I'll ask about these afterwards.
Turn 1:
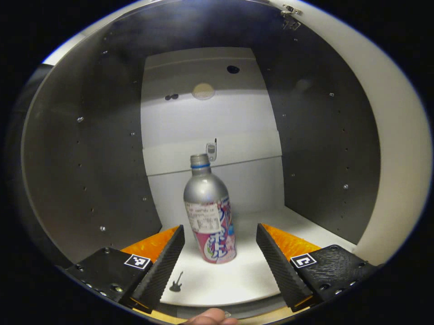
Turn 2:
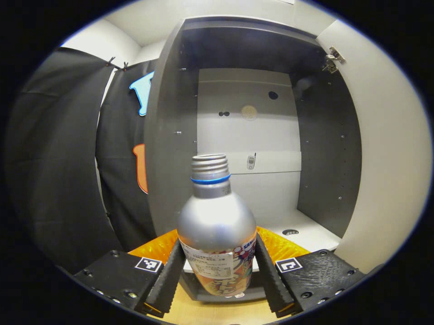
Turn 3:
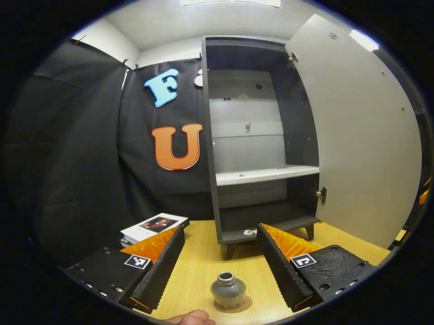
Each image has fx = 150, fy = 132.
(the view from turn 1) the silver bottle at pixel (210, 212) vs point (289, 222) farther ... point (289, 222)
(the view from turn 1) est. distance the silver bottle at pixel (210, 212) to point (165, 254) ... 0.082 m
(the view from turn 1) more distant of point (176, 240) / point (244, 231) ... point (244, 231)
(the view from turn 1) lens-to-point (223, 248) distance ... 0.166 m
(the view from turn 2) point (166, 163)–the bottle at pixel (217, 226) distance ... 0.138 m
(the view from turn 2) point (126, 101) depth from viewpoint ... 0.647 m
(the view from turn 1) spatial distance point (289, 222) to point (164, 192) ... 0.289 m
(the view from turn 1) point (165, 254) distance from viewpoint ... 0.084 m
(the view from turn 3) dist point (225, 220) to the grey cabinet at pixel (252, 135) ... 0.421 m
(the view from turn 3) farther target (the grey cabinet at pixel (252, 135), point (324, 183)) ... the grey cabinet at pixel (252, 135)
